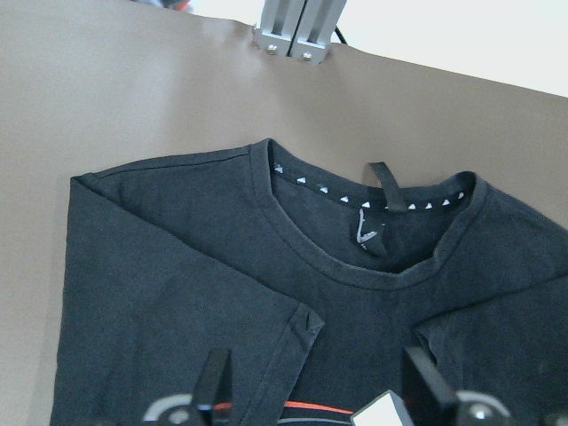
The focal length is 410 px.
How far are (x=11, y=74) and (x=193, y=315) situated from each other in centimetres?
22.5

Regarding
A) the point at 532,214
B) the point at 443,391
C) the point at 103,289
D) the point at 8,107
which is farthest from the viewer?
the point at 532,214

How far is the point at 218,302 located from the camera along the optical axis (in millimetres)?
268

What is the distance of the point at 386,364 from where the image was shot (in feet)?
0.934

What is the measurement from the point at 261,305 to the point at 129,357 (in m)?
0.086

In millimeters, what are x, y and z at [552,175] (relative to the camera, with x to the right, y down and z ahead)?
(235, -35, 361)

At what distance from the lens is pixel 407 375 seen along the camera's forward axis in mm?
136

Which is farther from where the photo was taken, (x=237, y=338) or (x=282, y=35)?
(x=282, y=35)

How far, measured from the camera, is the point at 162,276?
0.268 meters

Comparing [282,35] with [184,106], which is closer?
[184,106]

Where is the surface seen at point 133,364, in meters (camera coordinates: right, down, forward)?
(-0.090, 0.089, 0.247)

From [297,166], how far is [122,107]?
5.49 inches

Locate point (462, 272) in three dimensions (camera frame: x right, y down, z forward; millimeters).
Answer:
(137, 45, 318)

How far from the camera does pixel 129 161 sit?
0.977ft

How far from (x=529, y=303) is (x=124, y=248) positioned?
300mm

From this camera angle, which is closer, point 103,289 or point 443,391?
point 443,391

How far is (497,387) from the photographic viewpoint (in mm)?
293

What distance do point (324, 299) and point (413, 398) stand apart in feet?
0.512

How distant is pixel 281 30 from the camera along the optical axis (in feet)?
1.153

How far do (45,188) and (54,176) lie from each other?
0.035 ft

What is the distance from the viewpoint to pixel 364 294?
29.7cm

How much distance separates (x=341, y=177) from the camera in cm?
32.2

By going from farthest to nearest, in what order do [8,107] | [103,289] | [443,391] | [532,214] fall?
1. [532,214]
2. [8,107]
3. [103,289]
4. [443,391]
